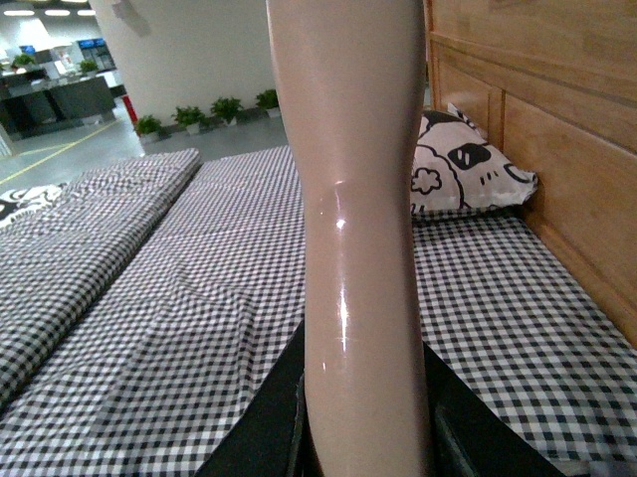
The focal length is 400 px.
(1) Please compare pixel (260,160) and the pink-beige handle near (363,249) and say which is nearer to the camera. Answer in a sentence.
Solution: Of pixel (260,160) and the pink-beige handle near (363,249), the lower depth value goes to the pink-beige handle near (363,249).
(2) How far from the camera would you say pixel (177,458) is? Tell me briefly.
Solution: The distance from the camera to pixel (177,458) is 0.542 m.
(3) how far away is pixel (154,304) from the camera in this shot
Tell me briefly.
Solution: Measured from the camera, pixel (154,304) is 0.863 m away.
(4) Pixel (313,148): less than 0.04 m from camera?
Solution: No
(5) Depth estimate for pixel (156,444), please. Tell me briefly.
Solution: From the lens, pixel (156,444) is about 0.565 m away.
